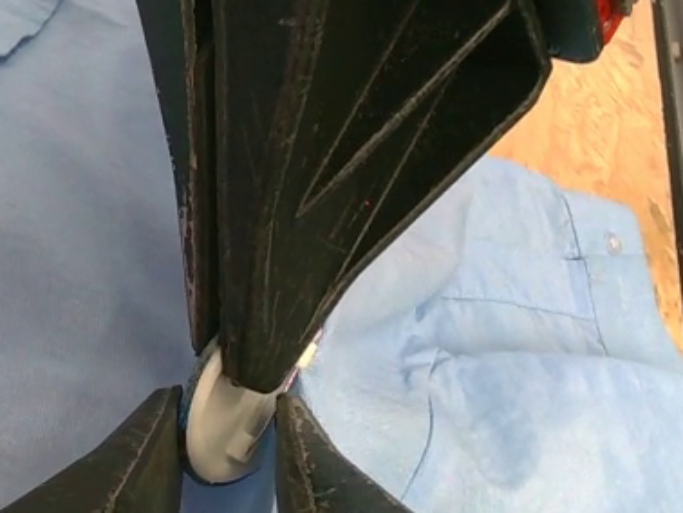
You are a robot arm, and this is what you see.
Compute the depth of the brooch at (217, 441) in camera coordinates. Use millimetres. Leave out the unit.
135

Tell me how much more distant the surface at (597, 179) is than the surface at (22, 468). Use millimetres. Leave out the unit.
220

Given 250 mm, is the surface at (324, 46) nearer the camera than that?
yes

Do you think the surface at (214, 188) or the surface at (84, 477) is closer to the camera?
surface at (84, 477)

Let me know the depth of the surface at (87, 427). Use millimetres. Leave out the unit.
183

